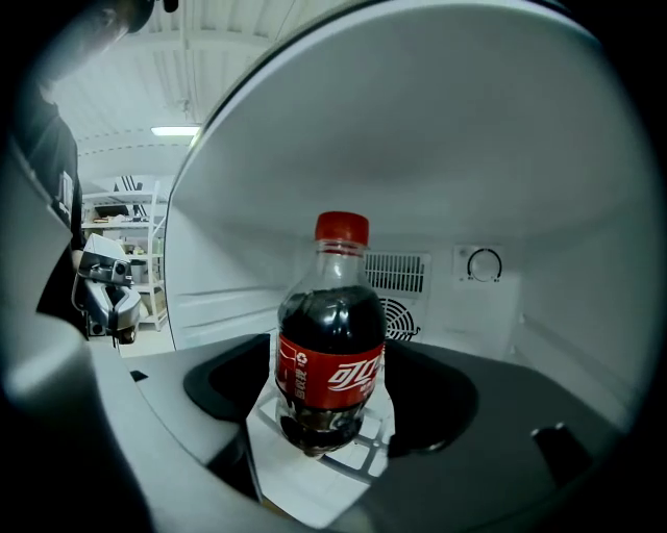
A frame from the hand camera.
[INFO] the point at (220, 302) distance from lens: 21.1 cm
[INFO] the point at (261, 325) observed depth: 27.3 cm
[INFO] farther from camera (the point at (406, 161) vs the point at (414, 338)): the point at (414, 338)
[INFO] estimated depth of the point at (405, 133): 6.1 cm
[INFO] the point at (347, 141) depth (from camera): 7.3 cm
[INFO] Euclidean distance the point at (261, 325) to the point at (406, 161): 32.0 cm
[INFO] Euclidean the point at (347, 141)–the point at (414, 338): 25.2 cm
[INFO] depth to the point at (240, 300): 24.1 cm
